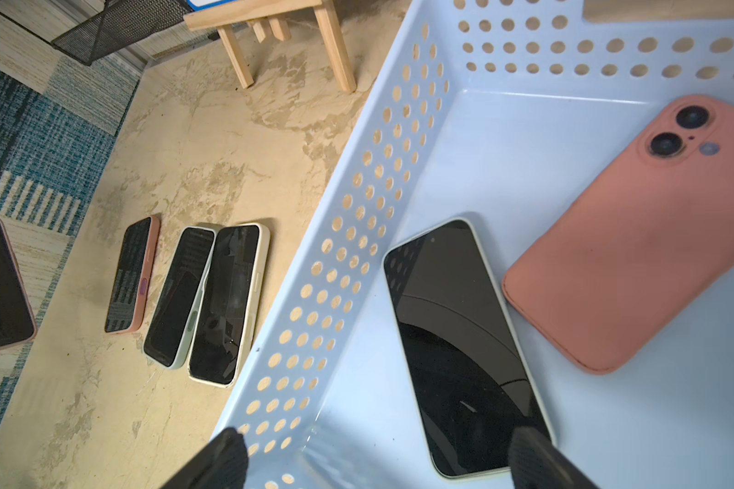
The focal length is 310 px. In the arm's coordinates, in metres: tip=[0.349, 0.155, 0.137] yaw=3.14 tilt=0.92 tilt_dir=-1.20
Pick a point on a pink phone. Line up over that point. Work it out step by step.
Pink phone: pixel (717, 173)
Where the gripper would land: (459, 426)
Gap right in the image ≈ 0.150 m
Gap up in the image ≈ 0.119 m
Image right, in the arm's axes = (cos(yaw), sin(yaw)) = (cos(3.14), sin(3.14)) = (-1.000, 0.002)
Image up, in the arm's axes = (-sin(yaw), cos(yaw)) = (-0.002, -1.000)
Move = gap right · image right + gap up · image up = 0.150 · (-1.000, 0.002) + 0.119 · (-0.002, -1.000) = (-0.150, -0.119) m
Target = tip + move = (0.349, 0.155) + (-0.150, -0.119) = (0.199, 0.036) m
Length of the move = √((-0.150)² + (-0.119)²) = 0.191 m
Lined up before the move (within 0.02 m)? 0.191 ≥ 0.02, so no
